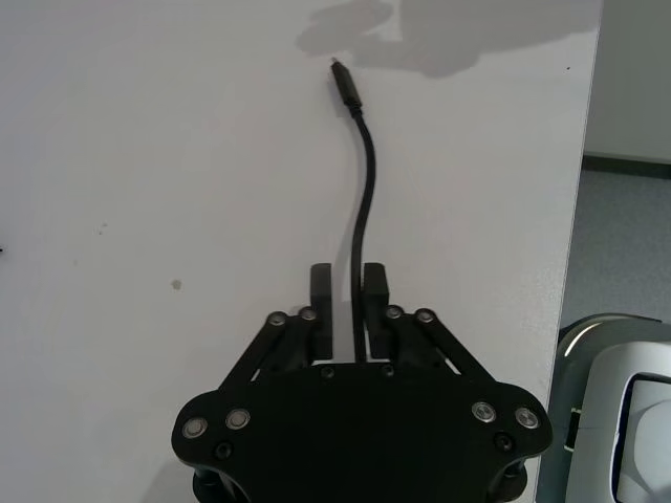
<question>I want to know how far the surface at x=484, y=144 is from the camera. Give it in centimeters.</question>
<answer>It's about 21.3 cm away.</answer>
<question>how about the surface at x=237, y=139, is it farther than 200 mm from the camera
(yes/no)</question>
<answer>yes</answer>
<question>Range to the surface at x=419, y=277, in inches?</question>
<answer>I'd estimate 7.6 in.</answer>
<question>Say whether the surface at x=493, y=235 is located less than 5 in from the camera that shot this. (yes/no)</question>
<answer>no</answer>
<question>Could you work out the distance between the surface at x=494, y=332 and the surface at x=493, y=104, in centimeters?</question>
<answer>Roughly 12.4 cm in a straight line.</answer>
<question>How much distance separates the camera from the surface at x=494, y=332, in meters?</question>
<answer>I'd say 0.177 m.</answer>
